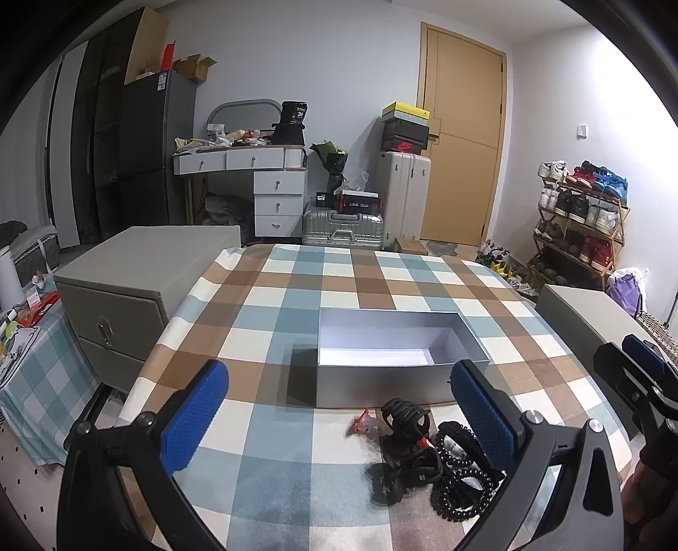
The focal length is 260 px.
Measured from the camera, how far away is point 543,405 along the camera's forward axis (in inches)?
9.57

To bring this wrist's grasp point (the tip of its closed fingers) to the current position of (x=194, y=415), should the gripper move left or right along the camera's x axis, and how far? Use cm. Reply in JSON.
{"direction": "left", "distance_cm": 4.9}

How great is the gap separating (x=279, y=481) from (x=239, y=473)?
3.6 centimetres

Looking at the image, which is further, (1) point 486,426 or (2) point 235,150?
(2) point 235,150

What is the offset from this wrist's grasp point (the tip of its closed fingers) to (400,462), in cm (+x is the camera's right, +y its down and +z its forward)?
(5.1, 11.0, 5.0)

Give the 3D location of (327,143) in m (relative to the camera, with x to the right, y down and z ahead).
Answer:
(-0.086, -1.022, 1.627)

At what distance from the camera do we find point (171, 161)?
1.444 metres

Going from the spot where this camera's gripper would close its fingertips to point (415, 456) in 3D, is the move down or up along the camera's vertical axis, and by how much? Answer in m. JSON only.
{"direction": "down", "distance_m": 0.100}

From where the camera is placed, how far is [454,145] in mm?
1877

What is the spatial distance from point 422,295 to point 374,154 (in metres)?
1.823

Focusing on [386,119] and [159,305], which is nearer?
[159,305]

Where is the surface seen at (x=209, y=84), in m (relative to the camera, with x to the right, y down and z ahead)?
(-1.098, -1.736, 1.477)

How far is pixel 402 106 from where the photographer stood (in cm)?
138.9

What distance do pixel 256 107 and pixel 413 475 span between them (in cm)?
224.0

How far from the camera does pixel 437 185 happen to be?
2.063m

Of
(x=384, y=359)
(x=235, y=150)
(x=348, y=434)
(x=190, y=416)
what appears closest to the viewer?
(x=190, y=416)

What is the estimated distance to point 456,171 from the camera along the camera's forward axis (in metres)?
1.999

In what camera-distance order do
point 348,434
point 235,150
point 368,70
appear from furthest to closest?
1. point 368,70
2. point 235,150
3. point 348,434

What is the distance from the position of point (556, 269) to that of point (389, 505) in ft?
5.818

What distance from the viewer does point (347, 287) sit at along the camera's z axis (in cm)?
49.0

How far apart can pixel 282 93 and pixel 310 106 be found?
0.882 ft

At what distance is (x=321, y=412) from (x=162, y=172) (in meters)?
1.931

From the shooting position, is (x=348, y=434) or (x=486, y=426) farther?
(x=348, y=434)

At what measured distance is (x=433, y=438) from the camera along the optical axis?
217 mm

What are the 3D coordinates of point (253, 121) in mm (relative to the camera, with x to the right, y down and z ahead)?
(-676, -1315, 1650)

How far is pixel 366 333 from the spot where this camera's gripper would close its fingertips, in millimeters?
198

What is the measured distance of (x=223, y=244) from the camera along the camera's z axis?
1.786ft
